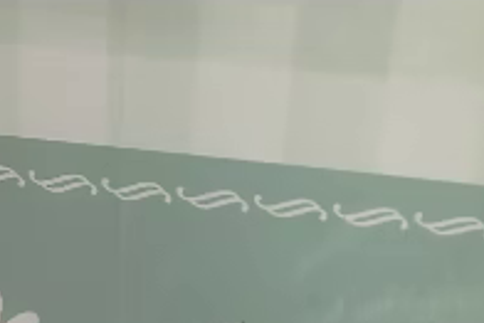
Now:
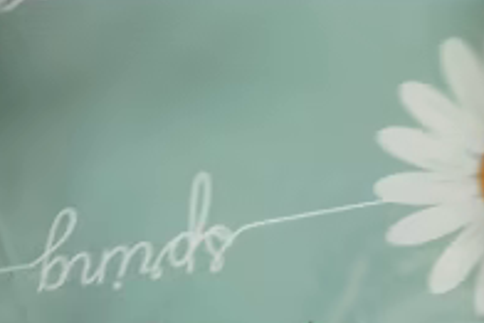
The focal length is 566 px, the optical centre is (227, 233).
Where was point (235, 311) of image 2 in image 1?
out of view
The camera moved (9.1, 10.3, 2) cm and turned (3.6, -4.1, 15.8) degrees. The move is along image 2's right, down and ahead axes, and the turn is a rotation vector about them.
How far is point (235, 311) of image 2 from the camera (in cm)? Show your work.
Match in image 1: out of view, so can't triangulate
Depth ≈ 27.7 cm
